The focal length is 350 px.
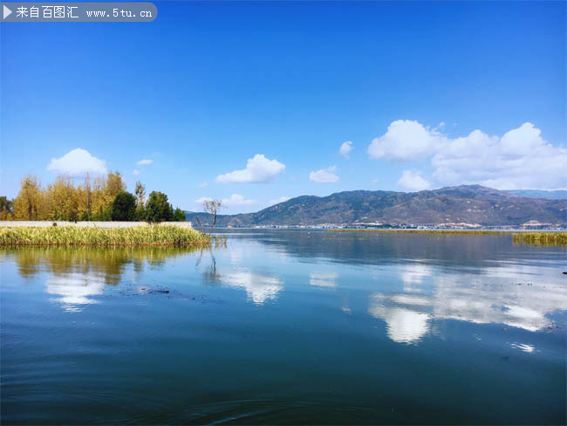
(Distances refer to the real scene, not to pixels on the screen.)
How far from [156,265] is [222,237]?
169 feet

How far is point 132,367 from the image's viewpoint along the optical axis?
7.02 m

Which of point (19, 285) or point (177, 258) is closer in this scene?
point (19, 285)

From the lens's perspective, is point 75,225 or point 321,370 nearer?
point 321,370

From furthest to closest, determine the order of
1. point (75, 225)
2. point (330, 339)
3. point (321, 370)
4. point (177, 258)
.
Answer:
point (75, 225)
point (177, 258)
point (330, 339)
point (321, 370)

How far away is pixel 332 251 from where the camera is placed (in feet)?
126

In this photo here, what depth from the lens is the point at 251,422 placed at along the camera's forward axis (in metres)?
5.20

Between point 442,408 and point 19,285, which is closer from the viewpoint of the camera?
point 442,408

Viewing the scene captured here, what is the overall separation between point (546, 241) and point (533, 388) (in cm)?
6617

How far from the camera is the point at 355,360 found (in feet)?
24.6

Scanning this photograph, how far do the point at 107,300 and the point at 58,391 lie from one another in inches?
293

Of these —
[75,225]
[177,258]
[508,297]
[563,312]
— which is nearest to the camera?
[563,312]

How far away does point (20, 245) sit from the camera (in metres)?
40.8

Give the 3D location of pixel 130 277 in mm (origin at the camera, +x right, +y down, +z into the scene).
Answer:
(-8174, 3423, 18500)

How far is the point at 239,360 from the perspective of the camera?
24.3ft

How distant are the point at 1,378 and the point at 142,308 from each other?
18.0 feet

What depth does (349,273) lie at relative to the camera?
68.3 feet

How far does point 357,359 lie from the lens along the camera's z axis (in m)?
7.55

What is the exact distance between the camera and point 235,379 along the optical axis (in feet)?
21.4

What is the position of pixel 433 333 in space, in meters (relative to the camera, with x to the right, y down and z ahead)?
(4.06, 3.25, 9.40)

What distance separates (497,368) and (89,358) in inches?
340

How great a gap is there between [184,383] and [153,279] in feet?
41.4

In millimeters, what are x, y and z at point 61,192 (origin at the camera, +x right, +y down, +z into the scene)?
(-49093, -4533, 76625)
